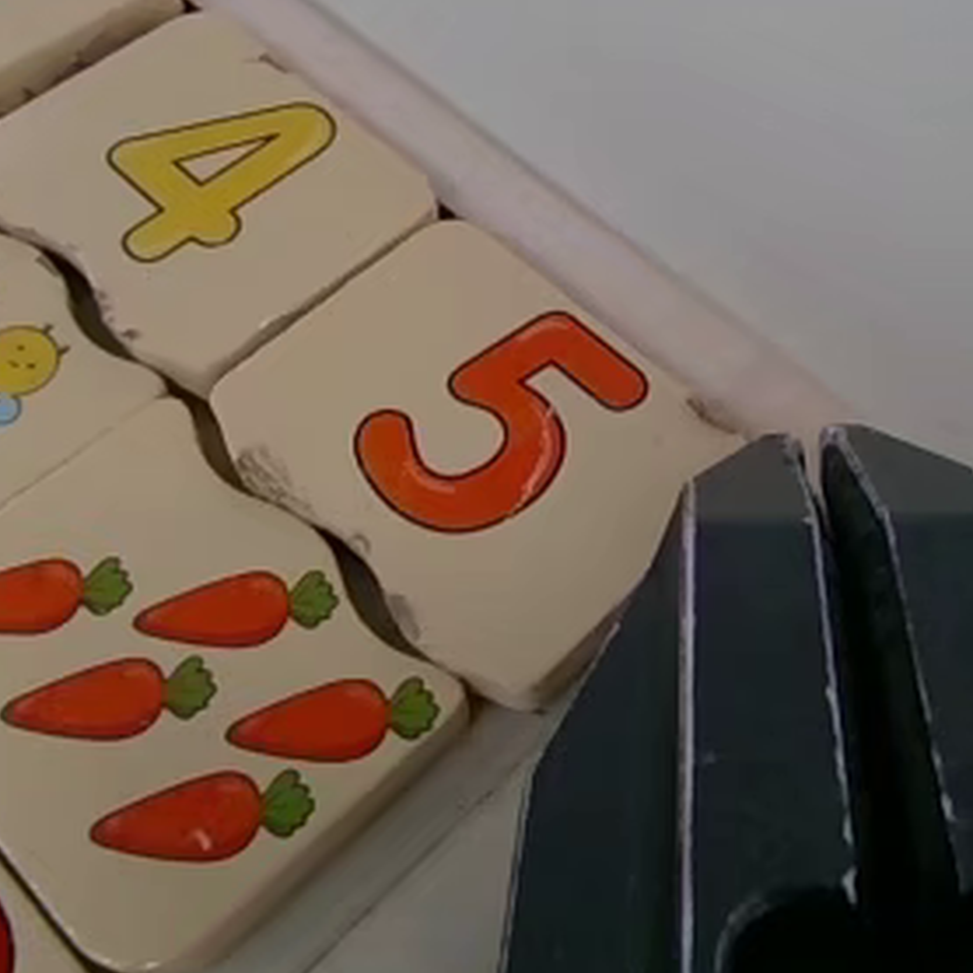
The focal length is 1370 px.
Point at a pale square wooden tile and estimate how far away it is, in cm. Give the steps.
Position in the image: (183, 169)
Edges: (84, 269), (314, 92)
Apparent span = sqrt((314 - 84)**2 + (269 - 92)**2) = 290 px
Actual span ~ 2.6 cm
Depth = focal length * actual span / apparent span = 1370 * 2.6 / 290 = 12.3 cm
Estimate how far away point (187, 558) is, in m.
0.10
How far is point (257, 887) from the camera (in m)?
0.08
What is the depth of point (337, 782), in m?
0.09
